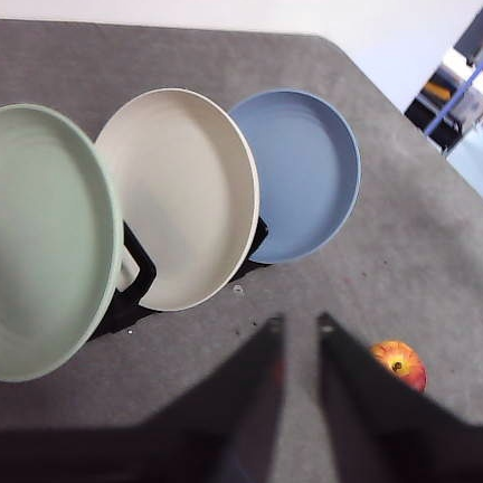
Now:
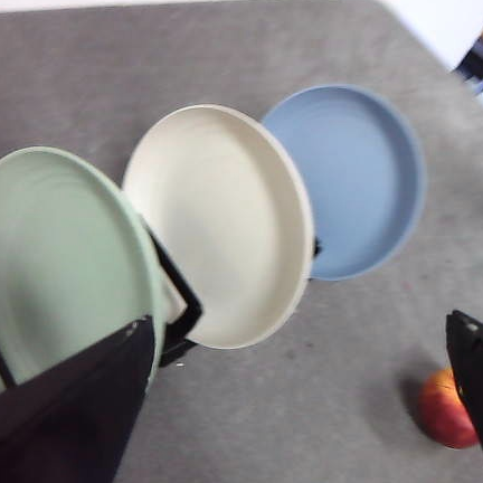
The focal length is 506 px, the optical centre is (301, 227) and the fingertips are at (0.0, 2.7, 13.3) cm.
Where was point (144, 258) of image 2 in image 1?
[110, 203]
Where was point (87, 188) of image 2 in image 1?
[60, 146]
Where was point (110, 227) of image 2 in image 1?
[77, 182]
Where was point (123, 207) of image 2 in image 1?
[95, 156]
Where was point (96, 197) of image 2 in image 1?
[67, 154]
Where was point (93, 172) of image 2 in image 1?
[69, 125]
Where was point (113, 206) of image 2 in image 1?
[84, 157]
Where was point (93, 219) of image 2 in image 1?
[63, 174]
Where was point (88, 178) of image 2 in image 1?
[63, 133]
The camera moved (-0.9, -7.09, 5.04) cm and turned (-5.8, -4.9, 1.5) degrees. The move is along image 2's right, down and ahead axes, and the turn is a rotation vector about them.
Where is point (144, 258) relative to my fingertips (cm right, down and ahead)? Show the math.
Match in image 1: (110, 203)
Lens distortion: small
Corrected for the turn = (110, 203) rotated by (5.8, 4.9, -1.5) degrees = (155, 157)
Disparity in y = 157 - 258 = -101 px
Pixels from centre = 157 - 227 = -70 px
Depth = (focal length * move down - pixels from centre * move ahead) / disparity = (506 * (-7.09) - (-70) * 5.04) / (-101) = (-3587.54 - (-352.8)) / (-101) = -3234.74 / (-101) = 32.0 cm
Right of the camera = (x - centre x) * depth / focal length = (144 - 301) * 32.0 / 506 = -9.9 cm
Down from the camera = (y - centre y) * depth / focal length = (258 - 227) * 32.0 / 506 = 2.0 cm
From the fingertips = (right, down, depth) - fingertips = (-9.9, 2.0, 32.0) - (0.0, 2.7, 13.3) = (-9.9, -0.7, 18.7) cm
Between the fingers? no
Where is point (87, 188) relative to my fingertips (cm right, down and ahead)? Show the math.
Match in image 1: (60, 146)
Lens distortion: small
Corrected for the turn = (60, 146) rotated by (5.8, 4.9, -1.5) degrees = (104, 102)
Disparity in y = 102 - 188 = -86 px
Pixels from centre = 102 - 227 = -125 px
Depth = (focal length * move down - pixels from centre * move ahead) / disparity = (506 * (-7.09) - (-125) * 5.04) / (-86) = (-3587.54 - (-630)) / (-86) = -2957.54 / (-86) = 34.4 cm
Right of the camera: about -14.4 cm
Down from the camera: about -2.7 cm
From the fingertips = (right, down, depth) - fingertips = (-14.4, -2.7, 34.4) - (0.0, 2.7, 13.3) = (-14.4, -5.4, 21.1) cm
Between the fingers? no
